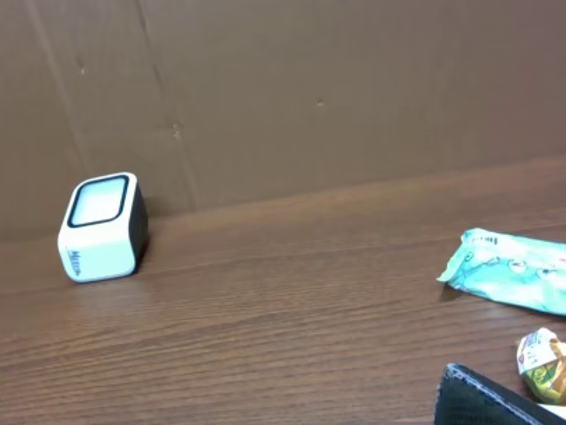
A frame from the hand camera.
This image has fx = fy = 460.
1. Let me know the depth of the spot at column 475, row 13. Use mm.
Around 533mm
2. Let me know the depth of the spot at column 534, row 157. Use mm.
Around 601mm
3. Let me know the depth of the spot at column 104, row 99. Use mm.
Around 578mm
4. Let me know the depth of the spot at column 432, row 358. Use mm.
Around 336mm
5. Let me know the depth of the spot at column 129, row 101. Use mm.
Around 578mm
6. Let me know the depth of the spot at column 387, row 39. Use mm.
Around 545mm
